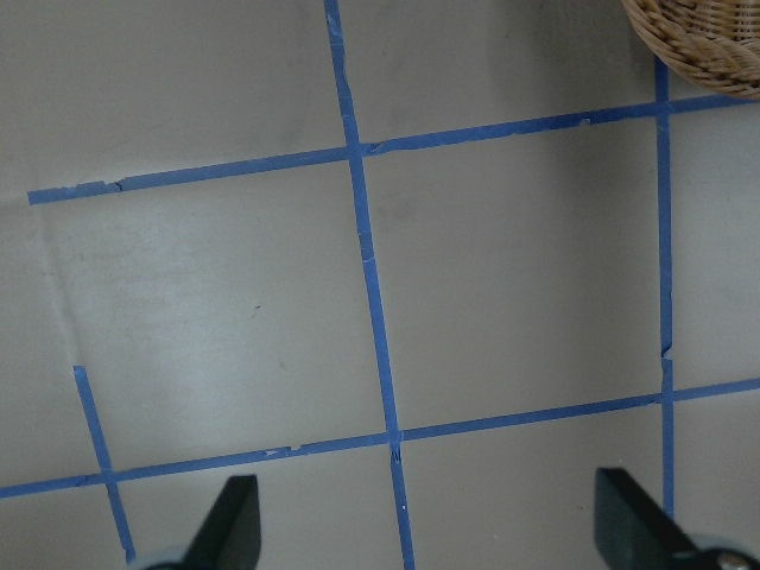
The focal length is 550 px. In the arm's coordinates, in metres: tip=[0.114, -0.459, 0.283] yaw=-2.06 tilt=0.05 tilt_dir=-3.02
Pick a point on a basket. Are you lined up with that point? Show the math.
Basket: pixel (705, 40)
Spot straight below the gripper: (387, 301)
Offset right in the image ≈ 0.229 m
Offset up in the image ≈ 0.189 m
Image right, in the arm's axes = (cos(yaw), sin(yaw)) = (cos(-2.06), sin(-2.06)) = (-0.470, -0.883)
Image up, in the arm's axes = (-sin(yaw), cos(yaw)) = (0.883, -0.470)
Move = offset right × image right + offset up × image up = 0.229 × (-0.470, -0.883) + 0.189 × (0.883, -0.470) = (0.059, -0.291) m
New position = tip + move = (0.114, -0.459) + (0.059, -0.291) = (0.173, -0.750) m
Length of the move = √(0.059² + (-0.291)²) = 0.297 m
Lined up (within 0.02 m)? 0.297 ≥ 0.02, so no
